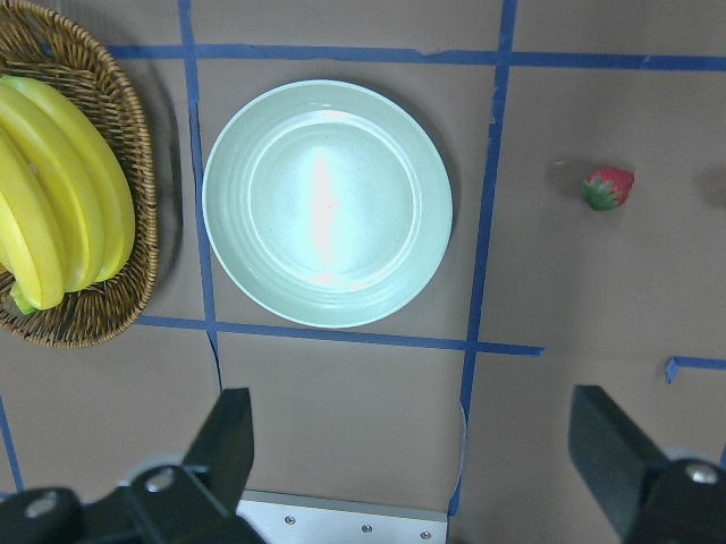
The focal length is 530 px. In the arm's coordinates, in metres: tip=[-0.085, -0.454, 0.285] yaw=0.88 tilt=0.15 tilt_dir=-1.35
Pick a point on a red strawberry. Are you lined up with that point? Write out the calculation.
Red strawberry: pixel (608, 186)
Where the gripper would land: (426, 208)
Gap right in the picture ≈ 0.130 m
Gap up in the picture ≈ 0.018 m
Picture right, in the arm's axes = (cos(yaw), sin(yaw)) = (cos(0.88), sin(0.88)) = (0.637, 0.771)
Picture up, in the arm's axes = (-sin(yaw), cos(yaw)) = (-0.771, 0.637)
Move = gap right × picture right + gap up × picture up = 0.130 × (0.637, 0.771) + 0.018 × (-0.771, 0.637) = (0.069, 0.112) m
Target = tip + move = (-0.085, -0.454) + (0.069, 0.112) = (-0.016, -0.342) m
Length of the move = √(0.069² + 0.112²) = 0.132 m
Lined up (within 0.02 m)? 0.132 ≥ 0.02, so no
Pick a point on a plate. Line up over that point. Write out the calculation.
Plate: pixel (326, 193)
Where the gripper would land: (426, 208)
Gap right in the picture ≈ -0.081 m
Gap up in the picture ≈ 0.010 m
Picture right, in the arm's axes = (cos(yaw), sin(yaw)) = (cos(0.88), sin(0.88)) = (0.637, 0.771)
Picture up, in the arm's axes = (-sin(yaw), cos(yaw)) = (-0.771, 0.637)
Move = gap right × picture right + gap up × picture up = -0.081 × (0.637, 0.771) + 0.010 × (-0.771, 0.637) = (-0.059, -0.056) m
Target = tip + move = (-0.085, -0.454) + (-0.059, -0.056) = (-0.144, -0.510) m
Length of the move = √((-0.059)² + (-0.056)²) = 0.081 m
Lined up before moving (within 0.02 m)? 0.081 ≥ 0.02, so no
